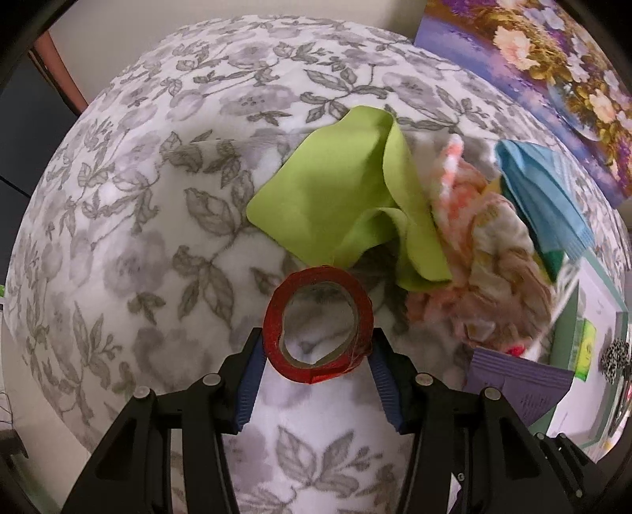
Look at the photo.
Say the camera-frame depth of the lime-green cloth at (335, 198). Around 16.2 centimetres.
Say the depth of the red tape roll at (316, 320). Around 14.8 centimetres.
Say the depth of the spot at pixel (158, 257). Around 15.2 centimetres.
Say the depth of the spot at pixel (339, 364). Around 10.7 centimetres.
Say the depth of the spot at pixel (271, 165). Around 16.7 centimetres.
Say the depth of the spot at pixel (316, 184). Around 16.3 centimetres.
